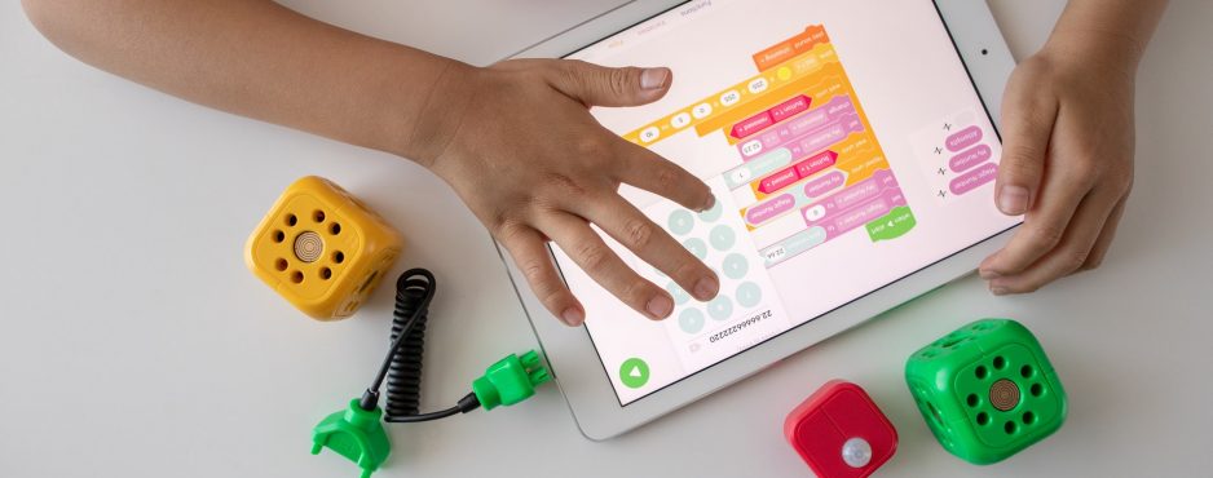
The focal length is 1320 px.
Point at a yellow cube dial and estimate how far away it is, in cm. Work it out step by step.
Pixel: (322, 248)
Opposite edges: (255, 230), (389, 268)
Span in the image = sqrt((389 - 255)^2 + (268 - 230)^2) = 139 px
Real span: about 5.8 cm
Distance from the camera = focal length * real span / span in the image = 1320 * 5.8 / 139 = 55.1 cm
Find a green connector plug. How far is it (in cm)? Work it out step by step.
Pixel: (510, 380)
Opposite edges: (476, 397), (542, 364)
Span in the image = sqrt((542 - 476)^2 + (397 - 364)^2) = 74 px
Real span: about 3.1 cm
Distance from the camera = focal length * real span / span in the image = 1320 * 3.1 / 74 = 55.3 cm
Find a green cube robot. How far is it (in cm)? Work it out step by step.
Pixel: (987, 390)
Opposite edges: (905, 364), (1064, 415)
Span in the image = sqrt((1064 - 905)^2 + (415 - 364)^2) = 167 px
Real span: about 6.8 cm
Distance from the camera = focal length * real span / span in the image = 1320 * 6.8 / 167 = 53.7 cm
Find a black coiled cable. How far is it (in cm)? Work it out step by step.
Pixel: (409, 354)
Opposite edges: (406, 421), (413, 269)
Span in the image = sqrt((413 - 406)^2 + (421 - 269)^2) = 152 px
Real span: about 6.5 cm
Distance from the camera = focal length * real span / span in the image = 1320 * 6.5 / 152 = 56.4 cm
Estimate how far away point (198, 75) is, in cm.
54.3
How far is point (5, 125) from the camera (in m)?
0.58
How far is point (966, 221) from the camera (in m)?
0.56
